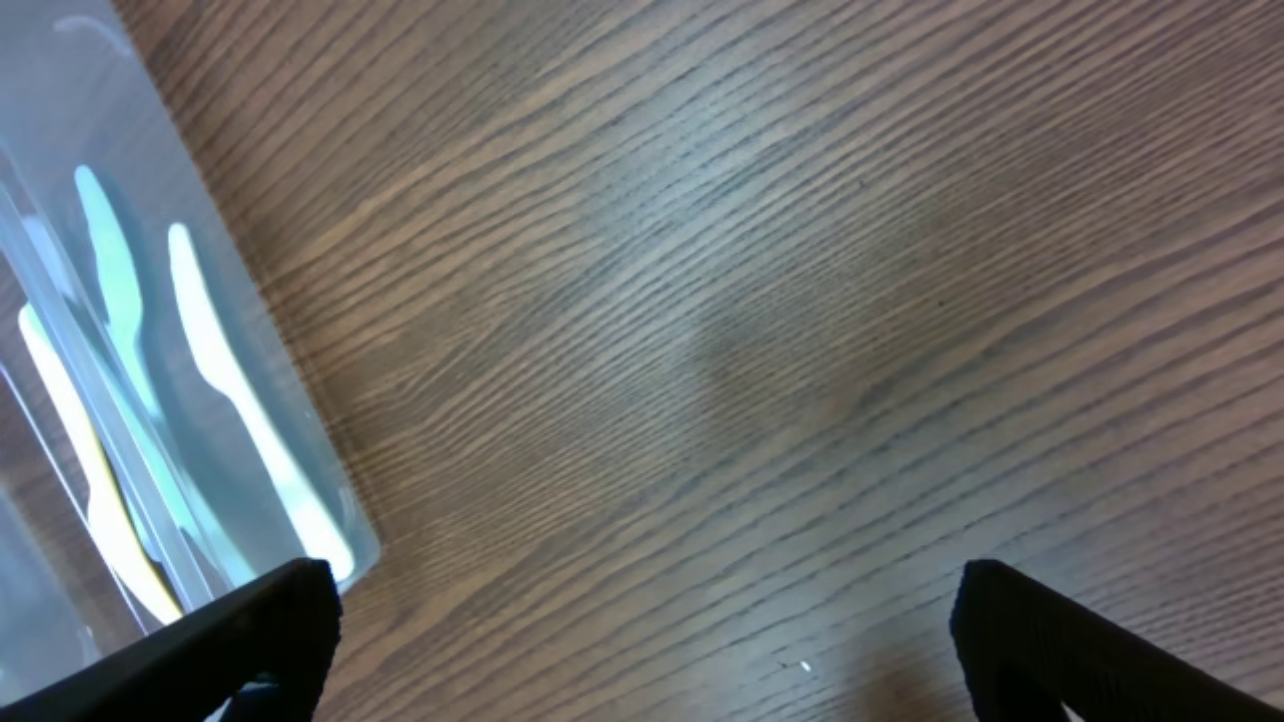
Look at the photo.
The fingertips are 0.164 meters off the work surface.
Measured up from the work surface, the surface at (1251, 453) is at 0.000 meters.
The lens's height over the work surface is 0.249 meters.
